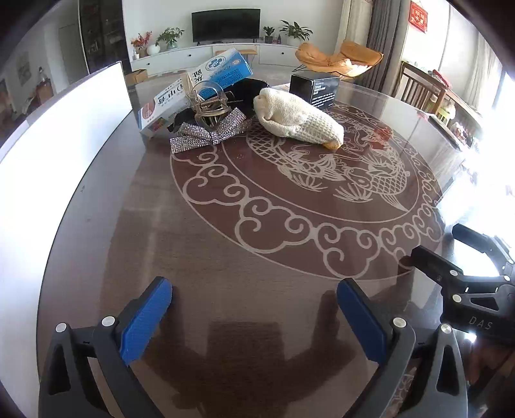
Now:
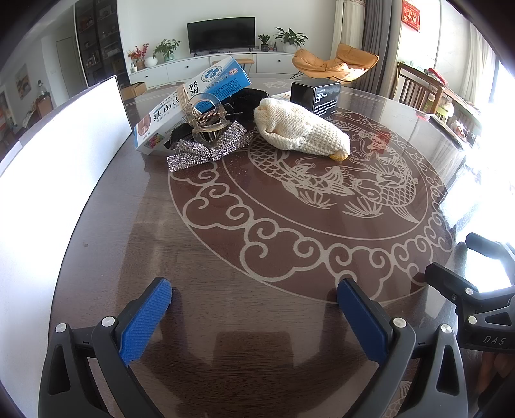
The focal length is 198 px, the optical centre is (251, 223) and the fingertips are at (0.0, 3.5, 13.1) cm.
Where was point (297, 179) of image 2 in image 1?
[291, 163]
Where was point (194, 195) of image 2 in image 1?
[194, 174]
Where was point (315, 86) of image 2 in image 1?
[314, 79]
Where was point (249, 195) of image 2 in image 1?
[246, 176]
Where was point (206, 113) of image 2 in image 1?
[208, 100]
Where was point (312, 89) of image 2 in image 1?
[310, 82]
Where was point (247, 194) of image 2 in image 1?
[244, 175]
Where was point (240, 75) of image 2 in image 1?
[242, 65]
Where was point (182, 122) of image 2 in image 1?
[185, 107]
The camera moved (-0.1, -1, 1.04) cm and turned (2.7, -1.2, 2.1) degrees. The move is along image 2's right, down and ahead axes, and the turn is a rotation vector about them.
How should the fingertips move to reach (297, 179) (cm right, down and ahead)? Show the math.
Match in image 1: (291, 163)
Lens distortion: small
Without the rotation = (291, 163) rotated by (-2.7, 1.2, -2.1) degrees = (293, 171)
Parallax in y = 171 - 179 = -8 px, too small to triangulate
Depth: about 16.7 cm
Right of the camera: about 3.9 cm
Down from the camera: about -3.9 cm
From the fingertips = (right, down, depth) - fingertips = (3.9, -3.9, 16.7) - (0.0, 3.5, 13.1) = (3.9, -7.4, 3.6) cm
Would closing now pinch that exact spot? no
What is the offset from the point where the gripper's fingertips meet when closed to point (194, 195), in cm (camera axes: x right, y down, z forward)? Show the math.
Match in image 1: (194, 174)
Lens distortion: small
Without the rotation = (194, 174) rotated by (-2.7, 1.2, -2.1) degrees = (197, 186)
Parallax in y = 186 - 195 = -9 px, too small to triangulate
Depth: about 15.7 cm
Right of the camera: about -4.7 cm
Down from the camera: about -2.3 cm
From the fingertips = (right, down, depth) - fingertips = (-4.7, -2.3, 15.7) - (0.0, 3.5, 13.1) = (-4.7, -5.8, 2.6) cm
Would closing now pinch that exact spot? no
